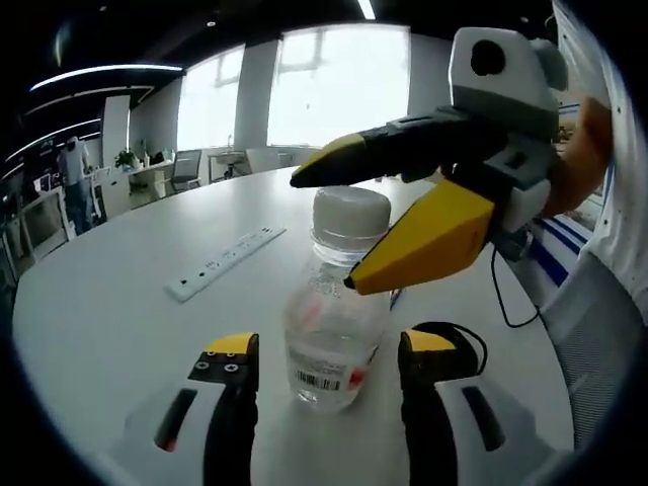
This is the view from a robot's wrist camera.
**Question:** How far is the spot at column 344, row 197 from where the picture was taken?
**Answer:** 78 mm

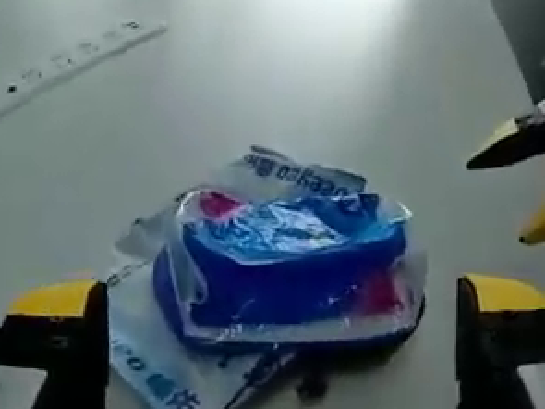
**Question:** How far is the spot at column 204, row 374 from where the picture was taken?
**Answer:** 186 mm

